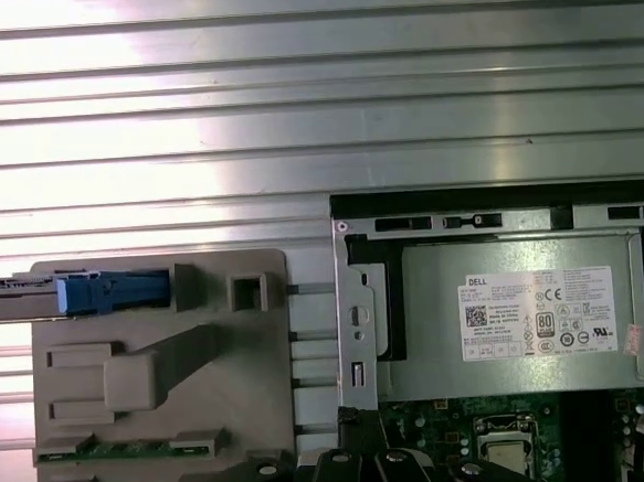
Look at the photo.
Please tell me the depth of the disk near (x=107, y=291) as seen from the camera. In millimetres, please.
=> 248mm.
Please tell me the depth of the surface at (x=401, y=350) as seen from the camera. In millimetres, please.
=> 201mm.
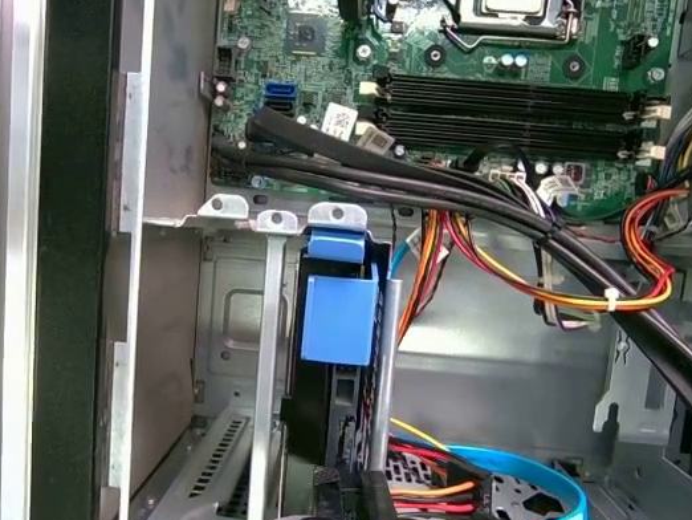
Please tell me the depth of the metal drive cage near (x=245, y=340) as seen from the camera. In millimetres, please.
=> 313mm.
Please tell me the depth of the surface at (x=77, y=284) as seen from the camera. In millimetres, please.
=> 140mm.
